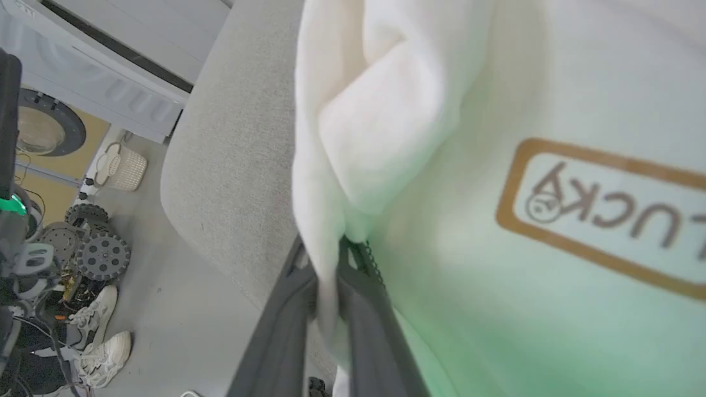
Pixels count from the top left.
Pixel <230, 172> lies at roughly 286 millimeters from the camera.
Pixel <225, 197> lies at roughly 283 millimeters from the camera.
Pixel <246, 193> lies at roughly 262 millimeters from the camera.
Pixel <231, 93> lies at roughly 330 millimeters from the camera.
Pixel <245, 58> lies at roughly 337 millimeters from the camera.
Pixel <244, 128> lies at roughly 289 millimeters from the camera.
